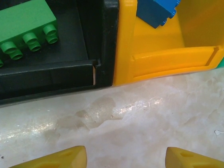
the black bin @ 47,75 from gripper fingertips: 74 millimetres
TCP line-up move for the green lego @ 23,24: Left by 74 millimetres and up by 70 millimetres
sideways alignment to the orange bin @ 167,59: Right by 36 millimetres
left/right shift for the blue lego @ 157,12: Right by 31 millimetres
remaining stroke from the jaw tips to the green lego @ 23,24: 53 millimetres
